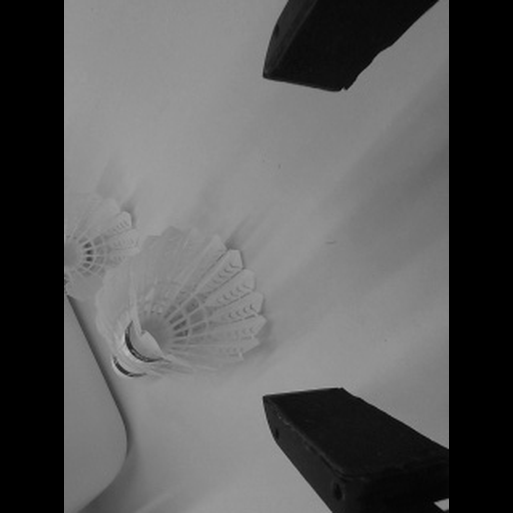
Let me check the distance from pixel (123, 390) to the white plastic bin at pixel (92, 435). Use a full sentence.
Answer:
Taking depth into account, pixel (123, 390) and the white plastic bin at pixel (92, 435) are 0.033 meters apart.
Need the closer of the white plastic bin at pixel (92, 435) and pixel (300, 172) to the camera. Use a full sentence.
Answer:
For the white plastic bin at pixel (92, 435) versus pixel (300, 172), closer to the camera is pixel (300, 172).
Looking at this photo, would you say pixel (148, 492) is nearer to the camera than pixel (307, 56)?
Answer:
Nope
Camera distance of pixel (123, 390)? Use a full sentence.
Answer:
Pixel (123, 390) lies at roughly 0.233 meters from the camera.
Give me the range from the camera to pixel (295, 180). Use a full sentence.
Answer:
The distance from the camera to pixel (295, 180) is 0.154 meters.
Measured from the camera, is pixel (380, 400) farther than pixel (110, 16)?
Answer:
Nope
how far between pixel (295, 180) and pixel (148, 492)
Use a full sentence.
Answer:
The distance of pixel (295, 180) from pixel (148, 492) is about 0.218 meters.
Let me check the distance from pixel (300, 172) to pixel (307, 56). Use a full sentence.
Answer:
The actual distance between pixel (300, 172) and pixel (307, 56) is close to 0.070 meters.
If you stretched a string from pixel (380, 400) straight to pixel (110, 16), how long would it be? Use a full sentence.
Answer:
Pixel (380, 400) and pixel (110, 16) sit about 0.276 meters from each other.
